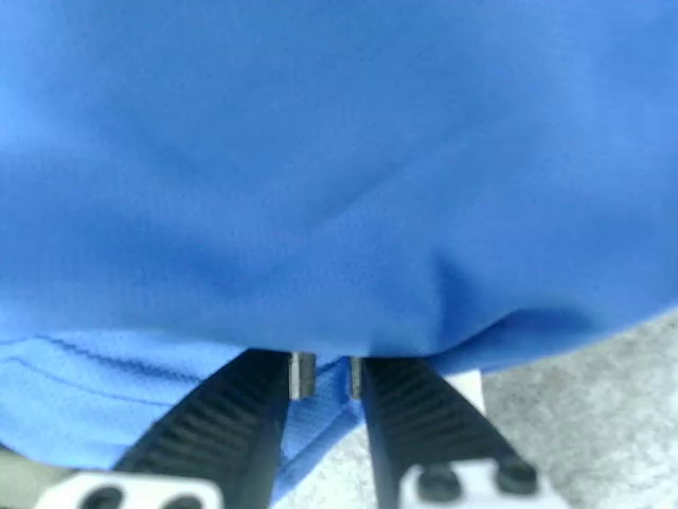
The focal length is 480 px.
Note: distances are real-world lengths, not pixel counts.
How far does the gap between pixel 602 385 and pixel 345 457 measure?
76mm

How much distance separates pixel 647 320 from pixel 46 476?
166 millimetres

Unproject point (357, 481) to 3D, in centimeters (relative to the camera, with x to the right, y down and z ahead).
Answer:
(0.6, 7.1, 15.2)

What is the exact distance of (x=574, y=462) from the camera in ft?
0.488

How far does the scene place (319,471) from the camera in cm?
14.8

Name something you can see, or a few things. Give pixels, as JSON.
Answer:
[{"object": "blue shirt", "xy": [339, 180]}]

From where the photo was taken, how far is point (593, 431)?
142 millimetres

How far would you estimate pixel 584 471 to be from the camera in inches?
5.95

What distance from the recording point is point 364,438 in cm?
14.2

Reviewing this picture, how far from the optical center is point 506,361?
0.117 meters

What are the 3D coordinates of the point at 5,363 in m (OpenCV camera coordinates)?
(-0.082, 0.026, 0.118)

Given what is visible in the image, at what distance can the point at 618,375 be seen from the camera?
13.1 centimetres

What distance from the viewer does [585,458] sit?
14.8cm
